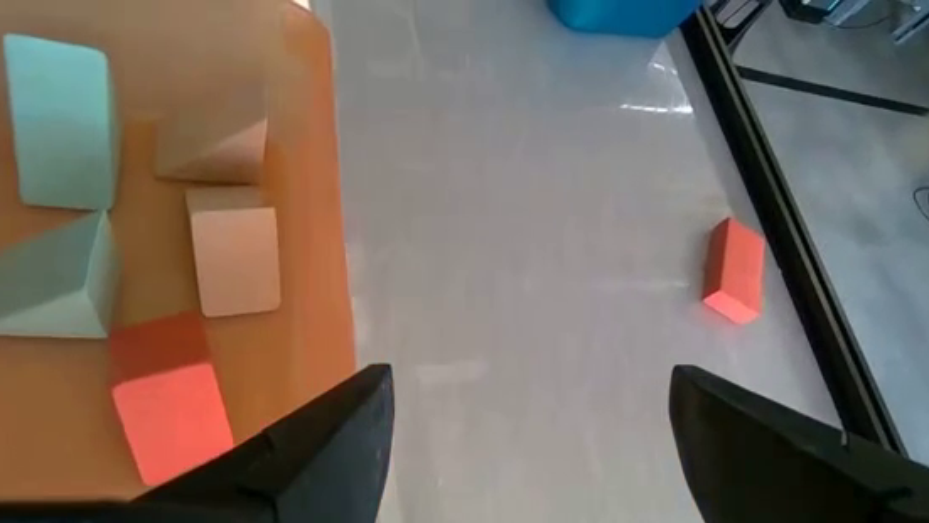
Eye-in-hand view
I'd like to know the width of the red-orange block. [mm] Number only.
36

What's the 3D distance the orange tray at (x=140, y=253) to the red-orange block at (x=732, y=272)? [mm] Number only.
302

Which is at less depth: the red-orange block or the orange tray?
orange tray

